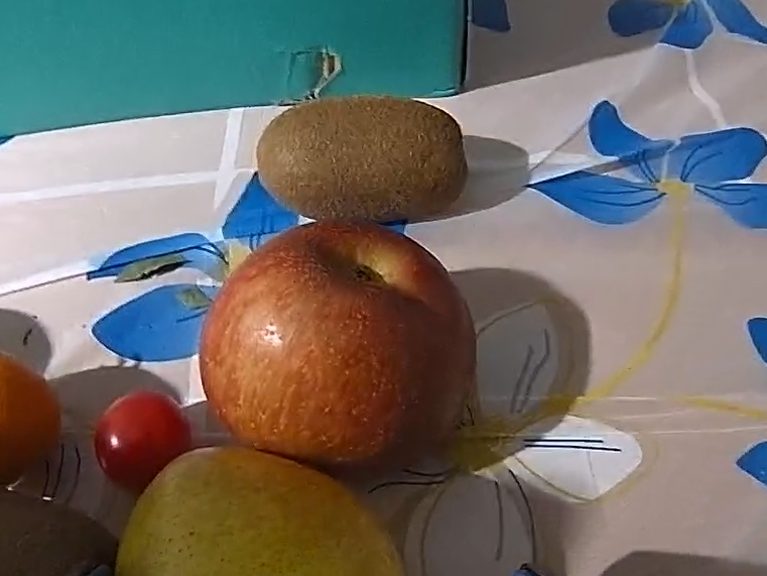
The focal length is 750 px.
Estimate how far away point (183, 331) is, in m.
0.232
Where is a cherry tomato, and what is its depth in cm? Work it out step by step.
Location: (143, 428)
Endpoints: (102, 468), (176, 403)
Span in the image = √((176 − 102)² + (468 − 403)²) = 98 px
Actual span ≈ 2.7 cm
Distance = focal length × actual span ÷ span in the image = 750 × 2.7 ÷ 98 = 20.7 cm
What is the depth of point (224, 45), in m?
0.256
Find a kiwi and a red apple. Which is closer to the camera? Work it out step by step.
Kiwi: at (339, 159), depth ≈ 22.1 cm
Red apple: at (339, 341), depth ≈ 16.1 cm
Depths: 16.1 < 22.1
Closer to the camera: red apple
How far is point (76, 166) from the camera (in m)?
0.279
